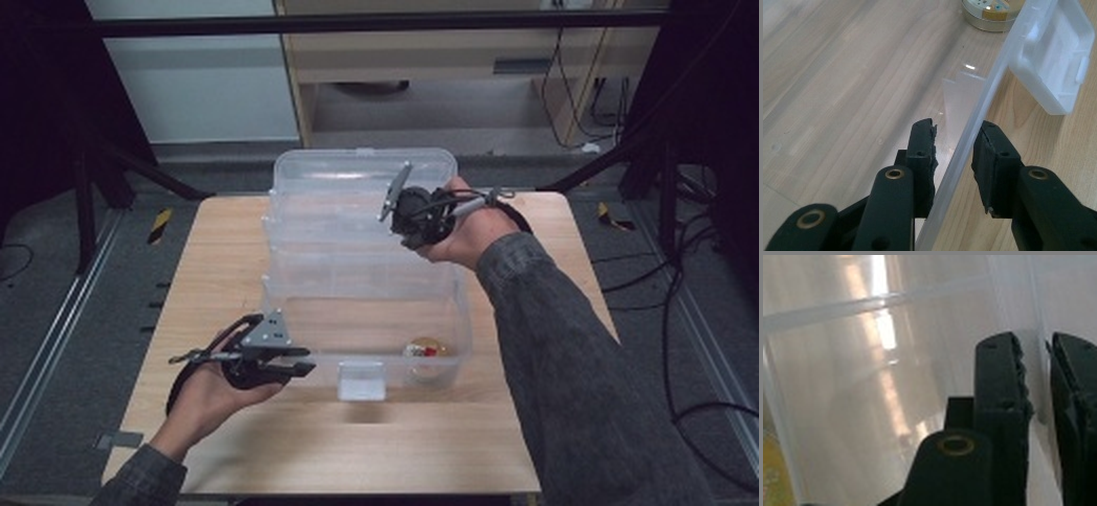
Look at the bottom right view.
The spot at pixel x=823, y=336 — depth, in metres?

About 0.285 metres

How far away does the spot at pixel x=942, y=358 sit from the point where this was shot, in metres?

About 0.297 metres

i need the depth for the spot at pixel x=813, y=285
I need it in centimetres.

About 28.4 centimetres

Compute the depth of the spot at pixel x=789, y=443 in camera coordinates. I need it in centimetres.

About 27.5 centimetres

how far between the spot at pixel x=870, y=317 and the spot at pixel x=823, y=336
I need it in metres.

About 0.030 metres

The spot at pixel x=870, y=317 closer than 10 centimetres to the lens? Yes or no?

No

